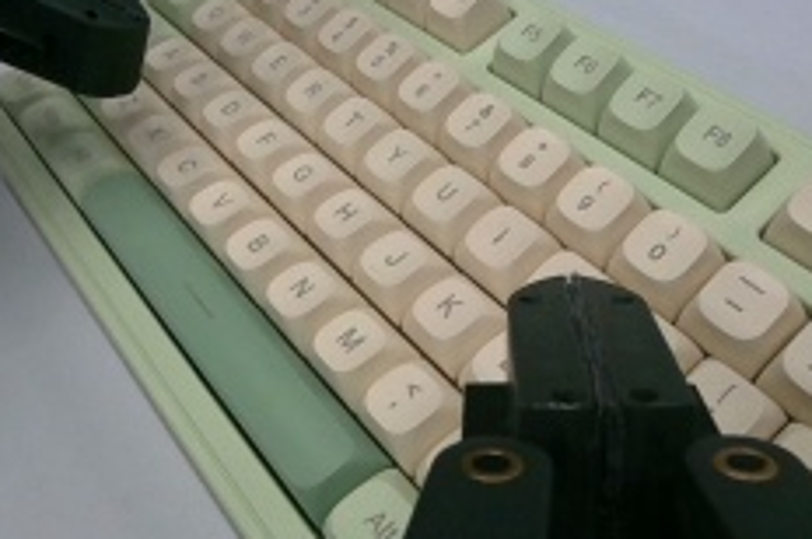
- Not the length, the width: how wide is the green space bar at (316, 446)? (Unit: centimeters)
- 1.7 cm.
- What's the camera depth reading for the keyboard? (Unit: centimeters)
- 18.3 cm.
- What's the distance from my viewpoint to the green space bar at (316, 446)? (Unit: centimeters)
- 14.3 cm.
